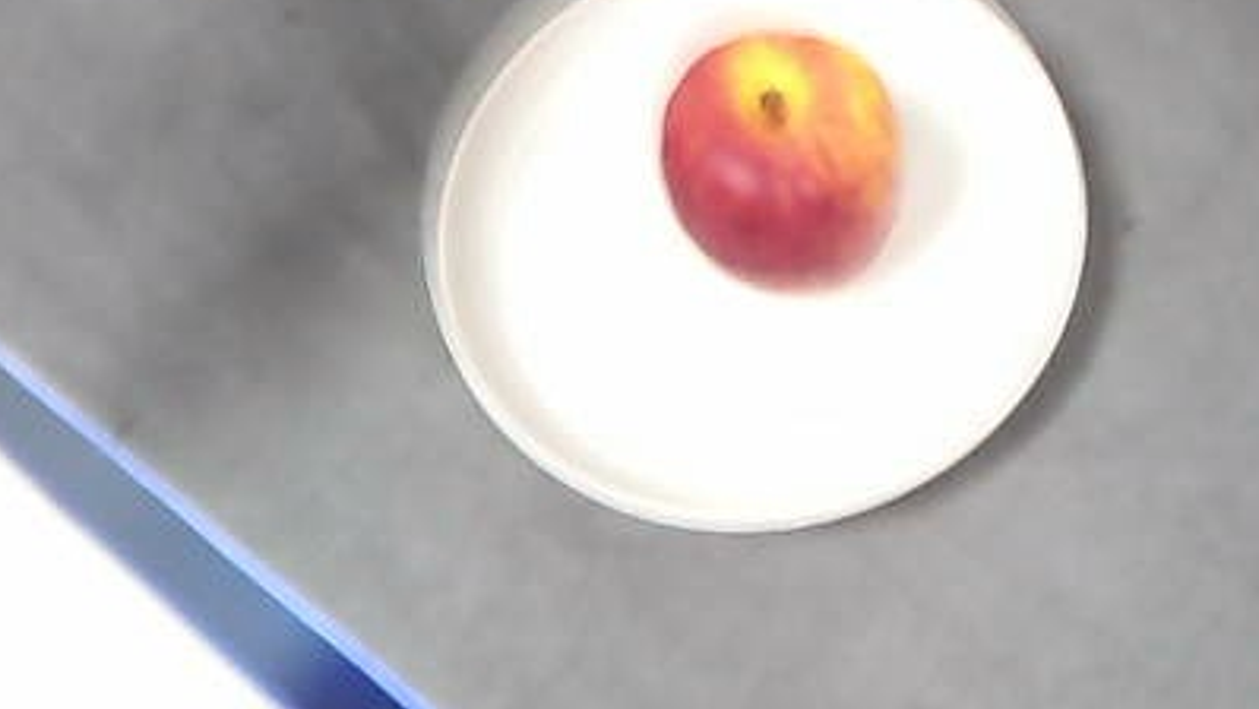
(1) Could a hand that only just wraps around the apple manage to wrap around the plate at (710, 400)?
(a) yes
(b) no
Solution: b
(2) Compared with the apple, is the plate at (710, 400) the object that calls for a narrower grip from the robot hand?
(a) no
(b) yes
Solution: a
